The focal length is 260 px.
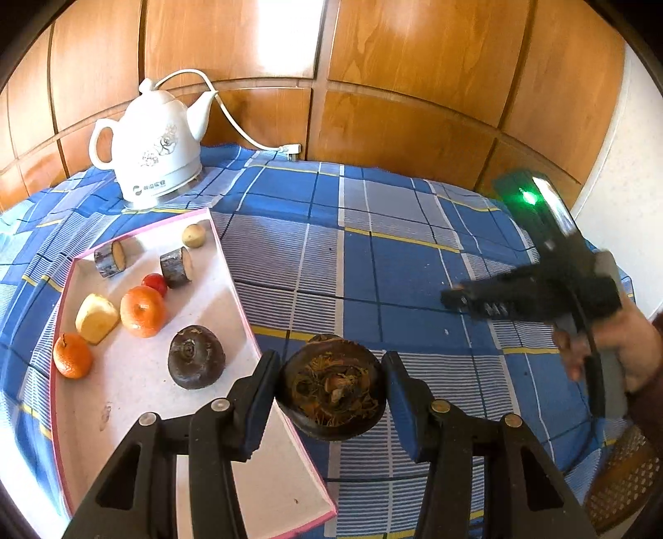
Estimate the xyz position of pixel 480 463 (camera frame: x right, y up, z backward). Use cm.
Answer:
(12.0, -13.8, -14.0)

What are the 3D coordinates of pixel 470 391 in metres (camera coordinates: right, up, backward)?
(0.123, -0.090, -0.186)

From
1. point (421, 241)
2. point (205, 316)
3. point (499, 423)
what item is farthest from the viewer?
point (421, 241)

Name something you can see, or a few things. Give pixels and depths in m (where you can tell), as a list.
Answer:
- dark brown round fruit (332, 392): 0.092 m
- white electric kettle (151, 156): 0.250 m
- woven chair seat (622, 485)
- small tan fruit (194, 235): 0.235 m
- checked cloth (373, 265): 0.275 m
- yellow wedge (96, 318)

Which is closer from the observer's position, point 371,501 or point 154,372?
point 371,501

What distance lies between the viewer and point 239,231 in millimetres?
276

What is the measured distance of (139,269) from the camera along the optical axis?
0.720 feet

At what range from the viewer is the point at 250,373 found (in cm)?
17.1

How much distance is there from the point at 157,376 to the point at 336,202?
307 mm

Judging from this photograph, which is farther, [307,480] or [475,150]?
[475,150]

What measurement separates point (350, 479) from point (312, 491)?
2.6cm

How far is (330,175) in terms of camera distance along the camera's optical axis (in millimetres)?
407

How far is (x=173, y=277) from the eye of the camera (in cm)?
19.6

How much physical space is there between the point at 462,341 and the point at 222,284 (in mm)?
236

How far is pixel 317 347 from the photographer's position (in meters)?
0.105

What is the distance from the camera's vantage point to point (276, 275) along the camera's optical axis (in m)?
0.242

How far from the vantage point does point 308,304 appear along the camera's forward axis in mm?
227

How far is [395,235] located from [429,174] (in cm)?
27.5
